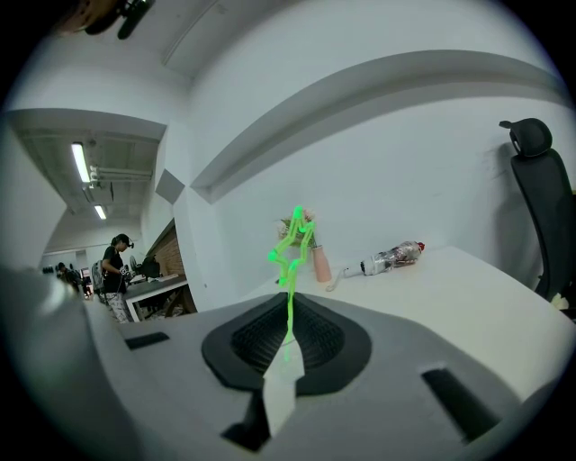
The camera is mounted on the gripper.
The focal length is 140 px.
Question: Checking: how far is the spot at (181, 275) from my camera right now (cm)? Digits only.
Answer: 147.5

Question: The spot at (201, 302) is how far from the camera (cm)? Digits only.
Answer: 89.6

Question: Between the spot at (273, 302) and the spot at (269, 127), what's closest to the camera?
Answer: spot at (273, 302)

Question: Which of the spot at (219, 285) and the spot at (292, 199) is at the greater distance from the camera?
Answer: spot at (219, 285)

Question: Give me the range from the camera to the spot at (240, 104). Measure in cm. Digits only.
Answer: 55.2

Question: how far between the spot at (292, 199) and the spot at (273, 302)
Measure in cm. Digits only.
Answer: 57.3

